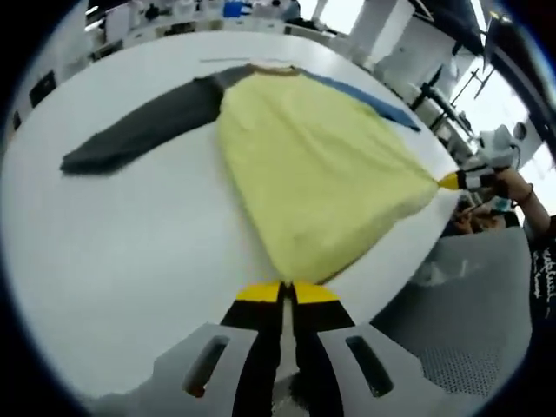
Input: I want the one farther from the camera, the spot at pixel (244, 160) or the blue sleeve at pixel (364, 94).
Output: The blue sleeve at pixel (364, 94).
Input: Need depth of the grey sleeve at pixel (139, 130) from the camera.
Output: Roughly 6.6 inches.
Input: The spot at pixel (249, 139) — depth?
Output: Roughly 7.5 inches.
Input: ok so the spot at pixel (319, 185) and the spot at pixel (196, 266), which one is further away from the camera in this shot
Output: The spot at pixel (319, 185).
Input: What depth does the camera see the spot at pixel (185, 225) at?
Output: Roughly 5.5 inches.
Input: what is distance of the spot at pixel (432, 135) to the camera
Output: Roughly 19.4 inches.
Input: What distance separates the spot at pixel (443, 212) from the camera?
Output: Roughly 10.2 inches.
